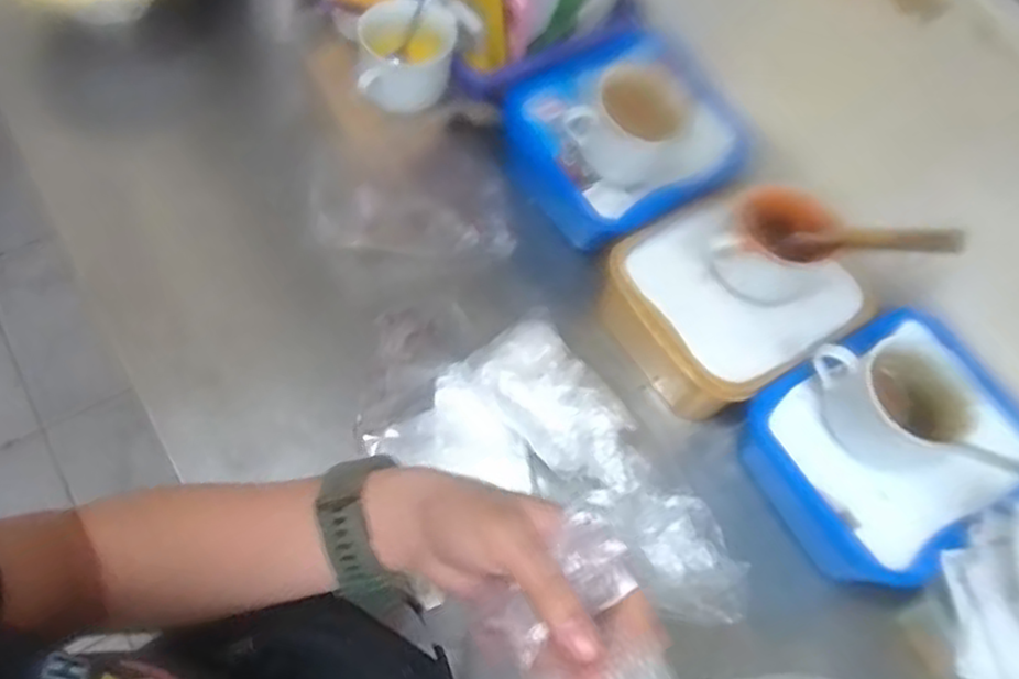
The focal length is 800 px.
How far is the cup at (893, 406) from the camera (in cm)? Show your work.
Edges: (818, 402), (971, 402)
Actual size ~ 11.5 cm
Apparent size = 971 - 818 = 153 px
Distance = focal length * actual size / apparent size = 800 * 11.5 / 153 = 60.1 cm
